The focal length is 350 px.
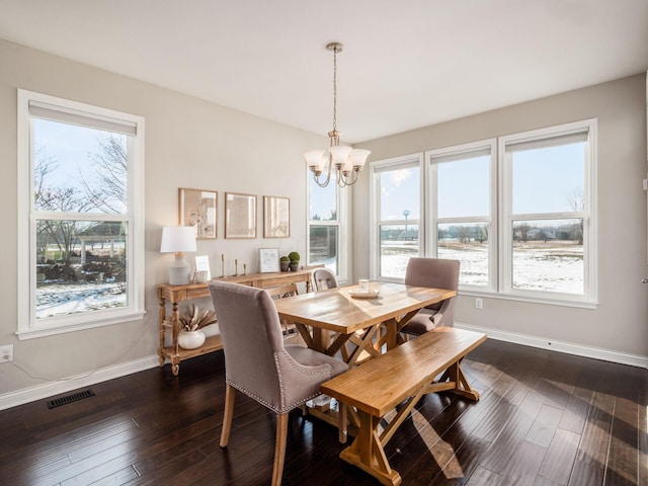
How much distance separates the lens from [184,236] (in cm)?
318

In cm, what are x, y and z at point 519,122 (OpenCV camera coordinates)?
(217, -134, 385)

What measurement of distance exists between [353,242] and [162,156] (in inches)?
122

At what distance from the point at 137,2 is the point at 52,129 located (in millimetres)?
1339

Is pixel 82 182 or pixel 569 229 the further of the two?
pixel 569 229

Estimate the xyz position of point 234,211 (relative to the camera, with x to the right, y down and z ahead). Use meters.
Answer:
(-1.01, -0.36, 3.93)

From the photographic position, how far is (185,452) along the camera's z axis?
1.97m

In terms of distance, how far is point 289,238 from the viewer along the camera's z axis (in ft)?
15.0

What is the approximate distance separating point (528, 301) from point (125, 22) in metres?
4.42

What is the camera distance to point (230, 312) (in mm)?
1829

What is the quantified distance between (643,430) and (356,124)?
3906 mm

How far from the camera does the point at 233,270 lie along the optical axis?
12.9ft

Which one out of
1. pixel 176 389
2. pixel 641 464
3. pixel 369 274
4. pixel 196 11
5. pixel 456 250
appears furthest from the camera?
pixel 369 274

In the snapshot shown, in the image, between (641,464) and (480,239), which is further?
(480,239)

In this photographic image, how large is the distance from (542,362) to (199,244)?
140 inches

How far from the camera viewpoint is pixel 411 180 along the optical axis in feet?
16.0

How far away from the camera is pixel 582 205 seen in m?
3.52

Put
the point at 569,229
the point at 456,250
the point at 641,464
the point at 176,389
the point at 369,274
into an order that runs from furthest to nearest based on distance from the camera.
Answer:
the point at 369,274
the point at 456,250
the point at 569,229
the point at 176,389
the point at 641,464

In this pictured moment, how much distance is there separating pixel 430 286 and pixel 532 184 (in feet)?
5.50

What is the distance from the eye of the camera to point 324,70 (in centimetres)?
302

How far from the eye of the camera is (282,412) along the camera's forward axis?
1724 mm

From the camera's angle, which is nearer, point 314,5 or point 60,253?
point 314,5

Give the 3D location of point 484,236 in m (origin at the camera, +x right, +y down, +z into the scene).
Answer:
(1.94, -0.08, 4.20)
